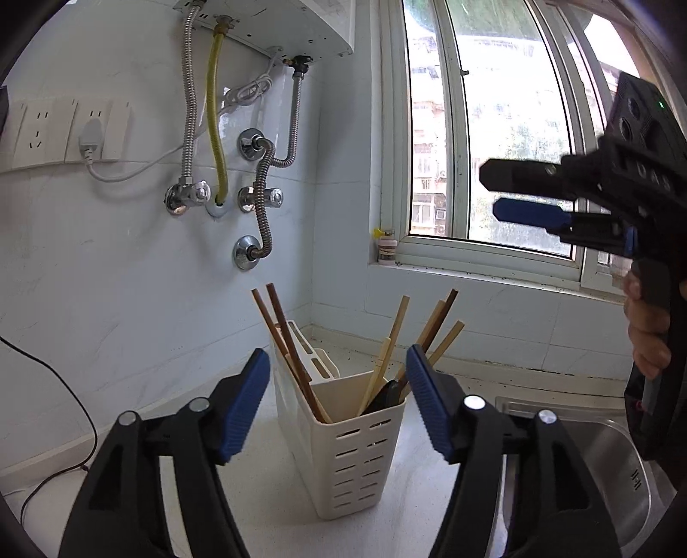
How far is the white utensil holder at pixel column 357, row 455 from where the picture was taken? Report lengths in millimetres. 186 millimetres
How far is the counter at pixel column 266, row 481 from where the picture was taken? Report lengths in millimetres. 258 millimetres
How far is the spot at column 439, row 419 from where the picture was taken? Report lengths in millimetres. 78 millimetres
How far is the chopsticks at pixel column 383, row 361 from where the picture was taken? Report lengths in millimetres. 218 millimetres
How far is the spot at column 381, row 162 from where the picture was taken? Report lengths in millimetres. 579 millimetres
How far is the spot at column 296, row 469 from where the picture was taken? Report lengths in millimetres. 284 millimetres
